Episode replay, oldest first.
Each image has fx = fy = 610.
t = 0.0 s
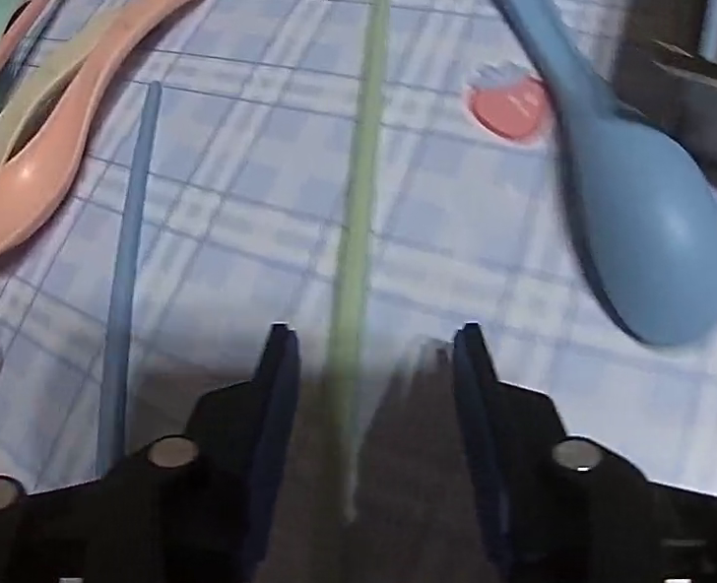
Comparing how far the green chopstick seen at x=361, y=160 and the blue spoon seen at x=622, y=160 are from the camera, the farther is the green chopstick.
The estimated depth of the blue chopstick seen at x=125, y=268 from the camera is 17.6 centimeters.
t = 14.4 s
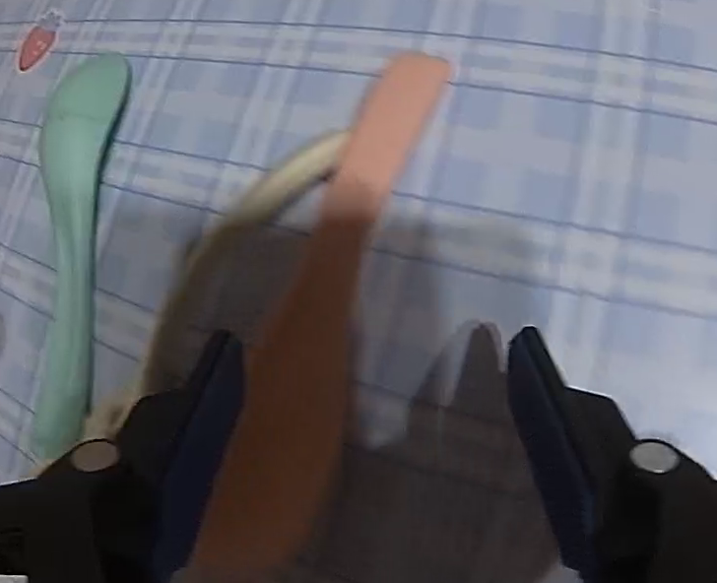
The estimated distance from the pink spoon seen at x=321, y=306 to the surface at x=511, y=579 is 8.3 centimeters.
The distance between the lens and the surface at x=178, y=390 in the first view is 15.7 centimeters.
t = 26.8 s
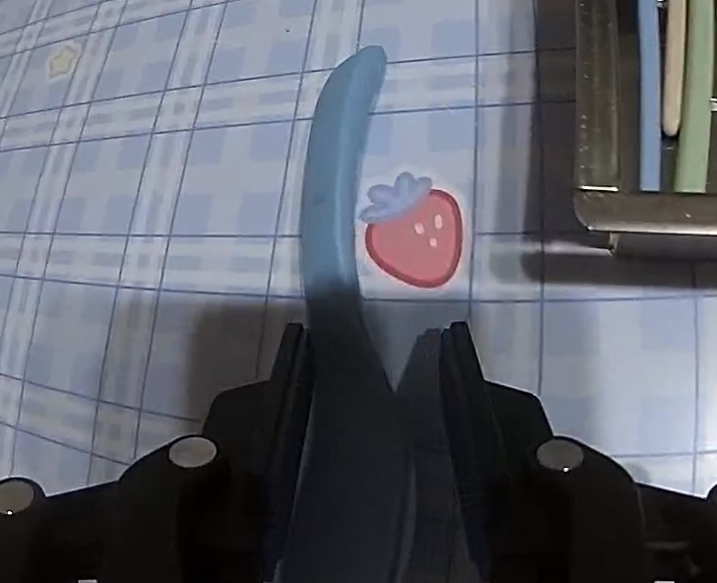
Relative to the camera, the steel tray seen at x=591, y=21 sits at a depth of 10.0 centimeters.
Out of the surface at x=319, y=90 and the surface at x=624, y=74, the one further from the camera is the surface at x=319, y=90.
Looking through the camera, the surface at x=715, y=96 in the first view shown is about 11.9 centimeters away.
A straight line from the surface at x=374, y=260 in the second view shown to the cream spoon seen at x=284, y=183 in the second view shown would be 3.3 centimeters long.
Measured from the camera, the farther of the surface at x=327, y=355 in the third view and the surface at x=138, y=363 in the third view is the surface at x=138, y=363 in the third view.
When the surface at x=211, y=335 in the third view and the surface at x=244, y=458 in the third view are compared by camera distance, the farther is the surface at x=211, y=335 in the third view.
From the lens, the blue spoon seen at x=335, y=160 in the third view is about 15.2 centimeters away.
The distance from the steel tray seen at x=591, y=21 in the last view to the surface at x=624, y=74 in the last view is 3.9 centimeters.
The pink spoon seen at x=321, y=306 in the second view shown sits 15.1 centimeters from the camera.
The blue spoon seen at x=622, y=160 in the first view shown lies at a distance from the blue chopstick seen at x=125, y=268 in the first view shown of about 14.3 centimeters.
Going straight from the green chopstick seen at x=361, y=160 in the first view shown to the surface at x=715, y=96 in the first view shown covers 9.9 centimeters.
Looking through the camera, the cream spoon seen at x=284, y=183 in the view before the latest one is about 16.3 centimeters away.
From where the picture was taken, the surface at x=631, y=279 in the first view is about 13.0 centimeters away.
